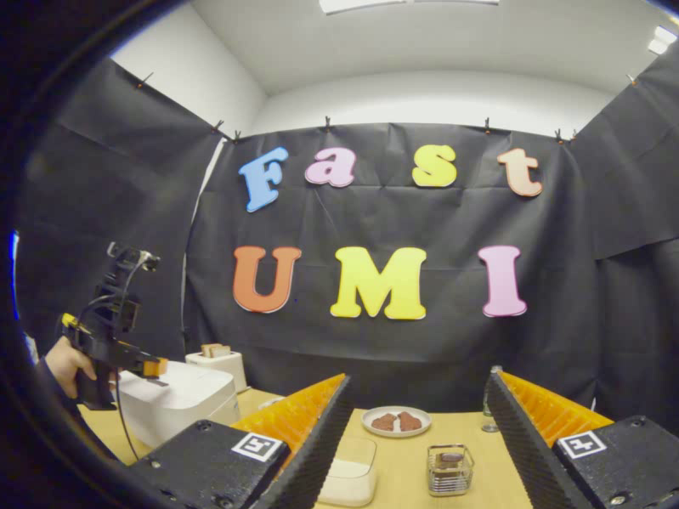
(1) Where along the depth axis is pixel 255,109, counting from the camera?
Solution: 221.5 cm
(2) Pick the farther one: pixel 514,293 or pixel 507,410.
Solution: pixel 514,293
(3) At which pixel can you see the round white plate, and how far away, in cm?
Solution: 396,421, 64.9 cm
